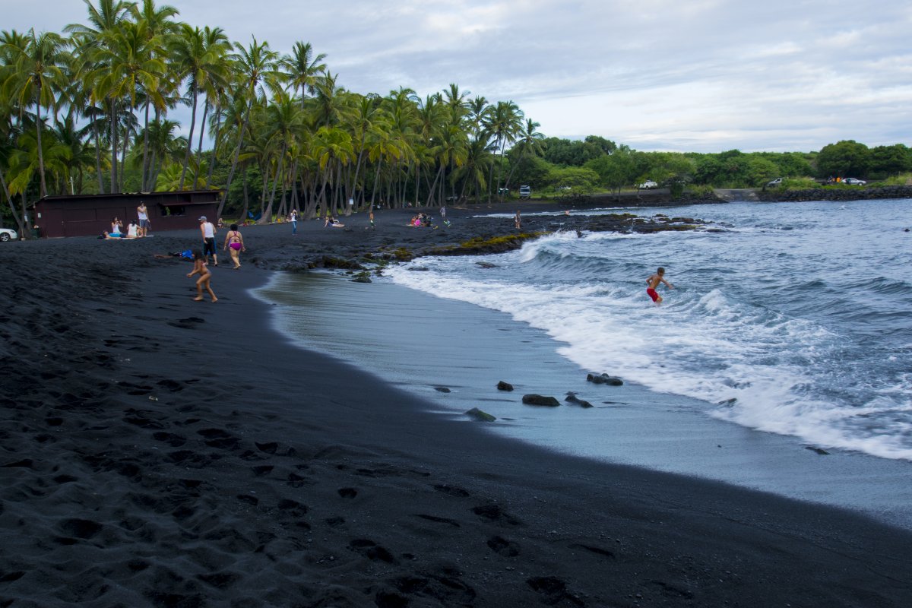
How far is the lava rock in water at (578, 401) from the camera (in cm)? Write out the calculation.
Endpoints: (564, 398), (593, 407)
Actual size ≈ 31.3 cm
Apparent size = sqrt((593 - 564)^2 + (407 - 398)^2) = 30 px
Focal length ≈ 660 px
Distance from the camera = focal length * actual size / apparent size = 660 * 31.3 / 30 = 688.6 cm
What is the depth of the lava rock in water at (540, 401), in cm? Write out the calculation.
Endpoints: (521, 399), (559, 403)
Actual size ≈ 39.4 cm
Apparent size = sqrt((559 - 521)^2 + (403 - 399)^2) = 38 px
Distance from the camera = focal length * actual size / apparent size = 660 * 39.4 / 38 = 684.3 cm
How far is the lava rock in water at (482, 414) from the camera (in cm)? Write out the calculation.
Endpoints: (468, 410), (493, 421)
Actual size ≈ 26.4 cm
Apparent size = sqrt((493 - 468)^2 + (421 - 410)^2) = 27 px
Distance from the camera = focal length * actual size / apparent size = 660 * 26.4 / 27 = 645.3 cm
